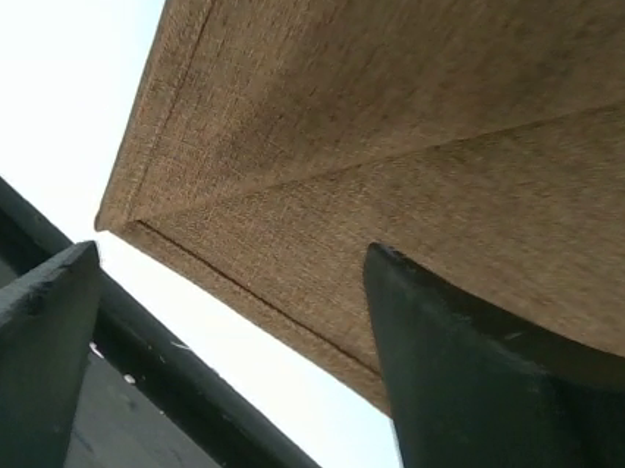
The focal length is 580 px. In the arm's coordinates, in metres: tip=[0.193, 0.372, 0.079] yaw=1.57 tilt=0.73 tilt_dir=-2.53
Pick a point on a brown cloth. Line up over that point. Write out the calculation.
Brown cloth: pixel (426, 50)
Going straight down, the gripper lands at: (307, 179)
Offset right in the image ≈ 0.035 m
Offset up in the image ≈ 0.044 m
Image right, in the arm's axes = (cos(yaw), sin(yaw)) = (cos(1.57), sin(1.57)) = (0.001, 1.000)
Image up, in the arm's axes = (-sin(yaw), cos(yaw)) = (-1.000, 0.001)
Move = offset right · image right + offset up · image up = 0.035 · (0.001, 1.000) + 0.044 · (-1.000, 0.001) = (-0.044, 0.035) m
Goal = tip + move = (0.193, 0.372) + (-0.044, 0.035) = (0.149, 0.407) m
Length of the move = √((-0.044)² + 0.035²) = 0.056 m
Lined up to begin with (within 0.02 m)? 0.056 ≥ 0.02, so no
